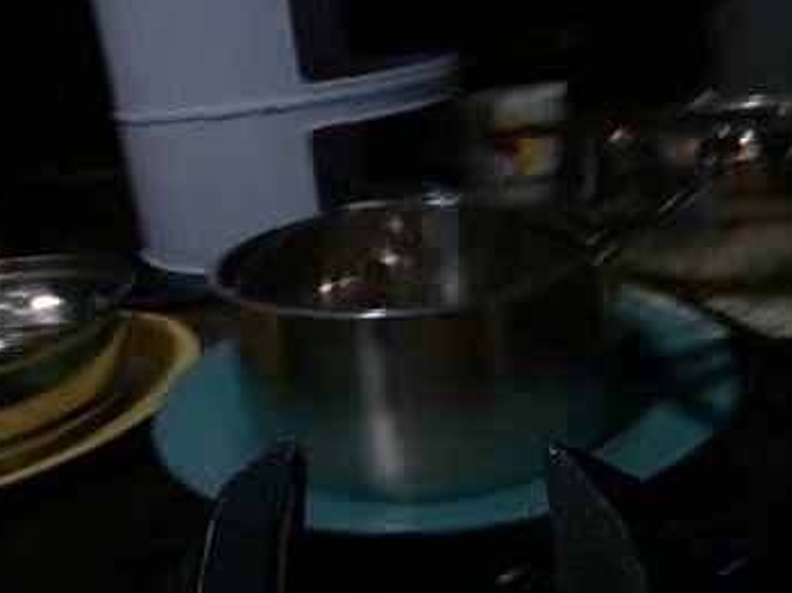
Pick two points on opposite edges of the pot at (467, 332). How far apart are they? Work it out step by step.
Real span ≈ 12.2 cm
Edges: (255, 399), (605, 289)
Span in pixels = sqrt((605 - 255)^2 + (399 - 289)^2) = 367 px
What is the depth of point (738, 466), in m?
0.29
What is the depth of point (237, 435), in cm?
33.6
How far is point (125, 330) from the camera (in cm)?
40.1
